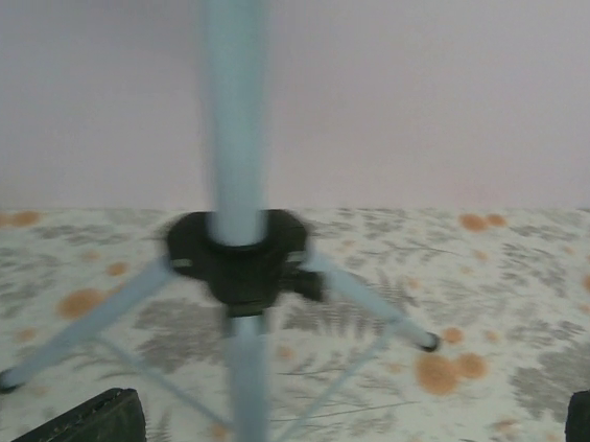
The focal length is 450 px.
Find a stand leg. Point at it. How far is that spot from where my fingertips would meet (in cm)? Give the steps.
Where the fingertips would meet: at (356, 413), depth ≈ 9.5 cm
Stand leg: at (245, 342), depth ≈ 17.3 cm
Ahead = object depth - fingertip depth = 17.3 - 9.5 = 7.8 cm
Right of the fingertips ≈ -4.1 cm
Down from the fingertips ≈ 0.1 cm
Straight-line distance = √(ahead² + right² + down²) = √(7.8² + (-4.1)² + 0.1²) = 8.8 cm
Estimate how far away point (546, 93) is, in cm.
55.6
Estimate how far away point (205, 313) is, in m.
0.466
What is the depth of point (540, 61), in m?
0.523
